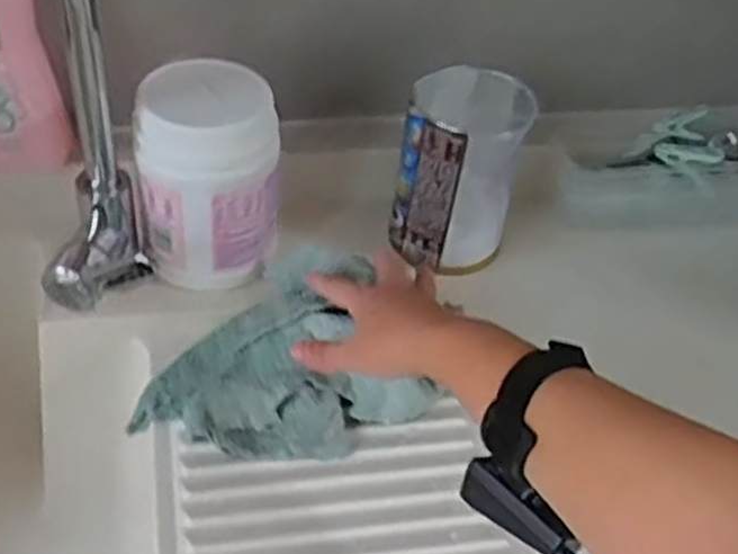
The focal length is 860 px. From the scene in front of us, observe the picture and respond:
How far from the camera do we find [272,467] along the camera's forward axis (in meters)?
0.58

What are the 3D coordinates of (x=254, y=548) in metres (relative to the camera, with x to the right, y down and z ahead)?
(-0.075, 0.177, 0.547)

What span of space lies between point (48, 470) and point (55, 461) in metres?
0.02

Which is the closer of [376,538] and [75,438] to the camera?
[376,538]

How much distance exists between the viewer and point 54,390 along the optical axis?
26.73 inches

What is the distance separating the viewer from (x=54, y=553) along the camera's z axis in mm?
726

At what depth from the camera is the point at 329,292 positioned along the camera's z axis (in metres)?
0.61

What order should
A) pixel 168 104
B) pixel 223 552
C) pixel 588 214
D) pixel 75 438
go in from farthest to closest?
1. pixel 588 214
2. pixel 75 438
3. pixel 168 104
4. pixel 223 552

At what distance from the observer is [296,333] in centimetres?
62.8

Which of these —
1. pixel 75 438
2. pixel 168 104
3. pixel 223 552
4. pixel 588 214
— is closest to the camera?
pixel 223 552

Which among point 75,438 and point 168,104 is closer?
point 168,104

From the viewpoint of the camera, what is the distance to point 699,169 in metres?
0.79

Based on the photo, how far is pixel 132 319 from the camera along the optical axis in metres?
0.67

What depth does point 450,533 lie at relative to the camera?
1.839 ft

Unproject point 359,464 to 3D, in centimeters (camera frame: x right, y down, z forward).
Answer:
(-0.8, 13.1, 59.1)

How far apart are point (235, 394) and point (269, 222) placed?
15.3cm

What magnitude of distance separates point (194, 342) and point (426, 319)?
225 mm

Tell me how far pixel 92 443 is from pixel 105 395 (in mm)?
46

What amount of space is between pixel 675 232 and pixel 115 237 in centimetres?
48.3

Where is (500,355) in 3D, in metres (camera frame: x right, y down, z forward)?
(0.071, 0.044, 0.476)

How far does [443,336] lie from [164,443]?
0.747 feet

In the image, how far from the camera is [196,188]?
24.26 inches
